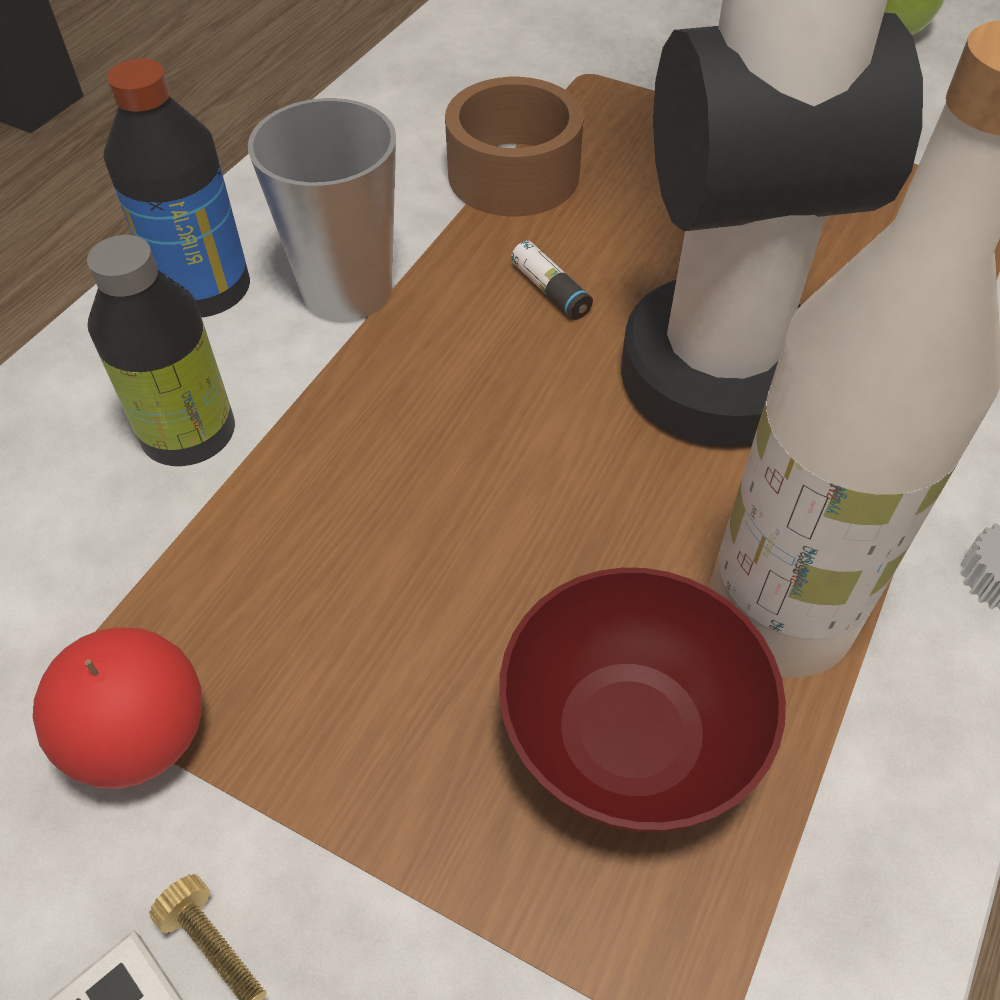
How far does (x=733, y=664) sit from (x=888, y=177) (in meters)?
0.232

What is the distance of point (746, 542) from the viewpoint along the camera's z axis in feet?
1.443

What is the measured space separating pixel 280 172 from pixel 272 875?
0.398 metres

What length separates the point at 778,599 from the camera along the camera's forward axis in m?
0.444

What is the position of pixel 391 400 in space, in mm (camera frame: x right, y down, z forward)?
(-65, -59, 601)

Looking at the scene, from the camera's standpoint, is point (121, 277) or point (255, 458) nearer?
point (121, 277)

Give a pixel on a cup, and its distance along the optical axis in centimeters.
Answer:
[336,214], 56.3 centimeters

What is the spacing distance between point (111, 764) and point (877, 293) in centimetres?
34.9

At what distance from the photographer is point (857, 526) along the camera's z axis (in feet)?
1.274

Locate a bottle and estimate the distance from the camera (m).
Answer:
(875, 395), 0.339 m

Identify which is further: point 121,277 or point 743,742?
point 121,277

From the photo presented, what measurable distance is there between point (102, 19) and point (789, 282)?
2733 mm

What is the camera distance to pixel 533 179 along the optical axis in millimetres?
680

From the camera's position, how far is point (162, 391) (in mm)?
525

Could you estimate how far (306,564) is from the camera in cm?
53.2

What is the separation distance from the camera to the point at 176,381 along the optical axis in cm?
52.4

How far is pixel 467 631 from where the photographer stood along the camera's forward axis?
508 millimetres

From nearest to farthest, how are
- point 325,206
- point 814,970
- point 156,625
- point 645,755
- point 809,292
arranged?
point 814,970, point 645,755, point 156,625, point 325,206, point 809,292

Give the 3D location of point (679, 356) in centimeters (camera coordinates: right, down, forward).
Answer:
(10.2, -8.2, 57.2)
